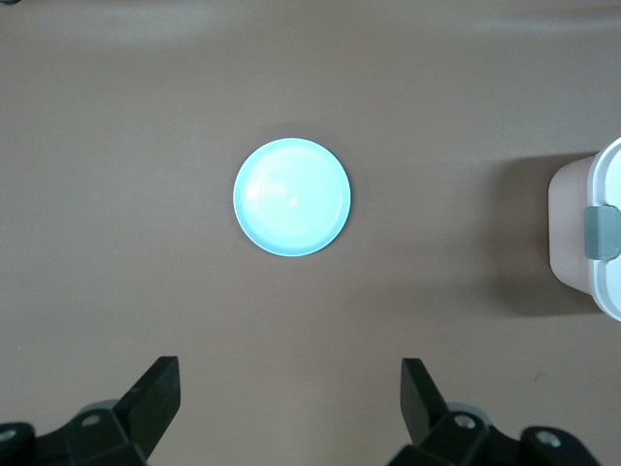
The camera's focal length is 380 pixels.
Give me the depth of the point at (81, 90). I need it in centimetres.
~61.3 centimetres.
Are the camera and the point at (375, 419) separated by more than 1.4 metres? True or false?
False.
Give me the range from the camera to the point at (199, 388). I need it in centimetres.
~64.2 centimetres.
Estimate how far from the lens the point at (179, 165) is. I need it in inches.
~24.2 inches.
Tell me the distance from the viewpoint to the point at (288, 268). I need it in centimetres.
~62.1 centimetres.
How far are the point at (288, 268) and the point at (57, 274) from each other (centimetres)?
~39.8 centimetres.
